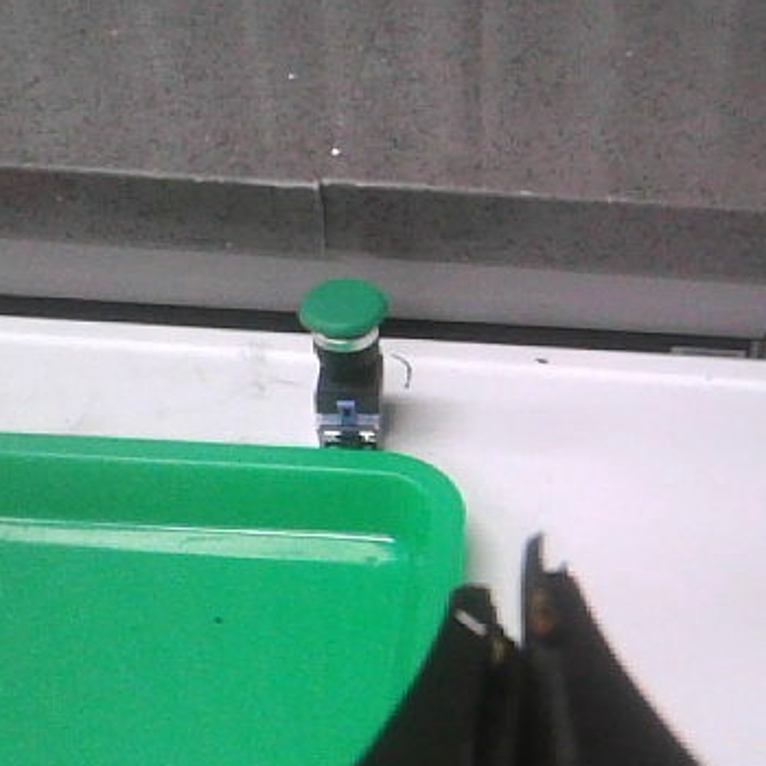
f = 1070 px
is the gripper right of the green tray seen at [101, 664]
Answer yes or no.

Yes

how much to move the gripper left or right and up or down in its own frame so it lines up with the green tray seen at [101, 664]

15.3 centimeters left and 17.4 centimeters down.

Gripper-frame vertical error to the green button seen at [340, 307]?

6.5 centimeters down.

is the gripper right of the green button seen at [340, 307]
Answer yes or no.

Yes

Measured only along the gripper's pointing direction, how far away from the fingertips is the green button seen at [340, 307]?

About 34.3 centimeters.

